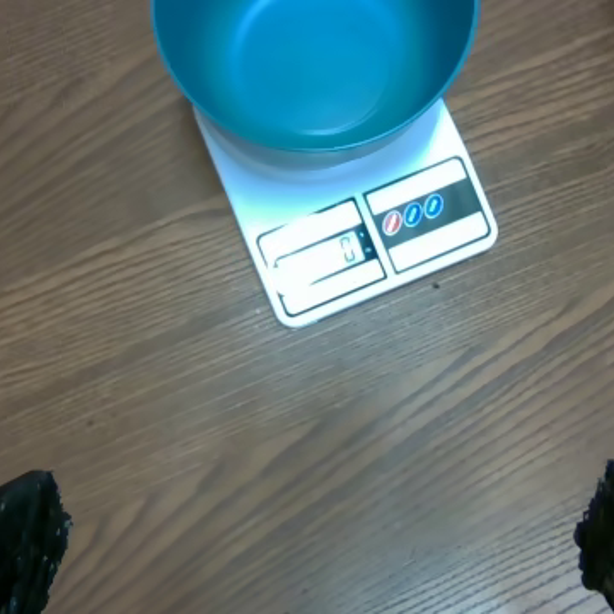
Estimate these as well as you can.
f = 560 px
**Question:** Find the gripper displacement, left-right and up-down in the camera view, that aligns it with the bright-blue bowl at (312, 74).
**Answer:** Left by 15 millimetres, up by 52 millimetres.

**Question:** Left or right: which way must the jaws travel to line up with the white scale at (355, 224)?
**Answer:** Right.

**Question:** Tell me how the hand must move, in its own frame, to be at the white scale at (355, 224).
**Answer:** Right by 12 millimetres, down by 34 millimetres, forward by 267 millimetres.

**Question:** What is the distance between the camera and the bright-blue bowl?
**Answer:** 342 millimetres.

